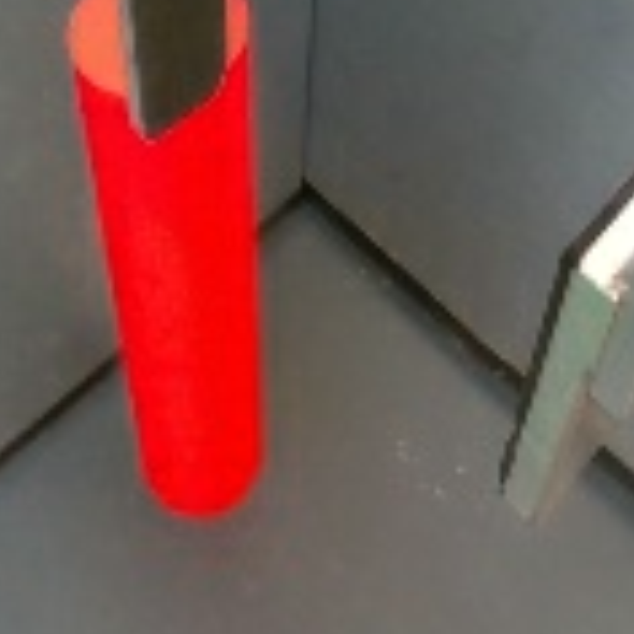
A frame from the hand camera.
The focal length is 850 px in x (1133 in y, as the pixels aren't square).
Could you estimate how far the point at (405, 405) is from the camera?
362 mm

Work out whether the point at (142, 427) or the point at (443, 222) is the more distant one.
The point at (443, 222)

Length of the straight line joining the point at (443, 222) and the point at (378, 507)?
104 mm

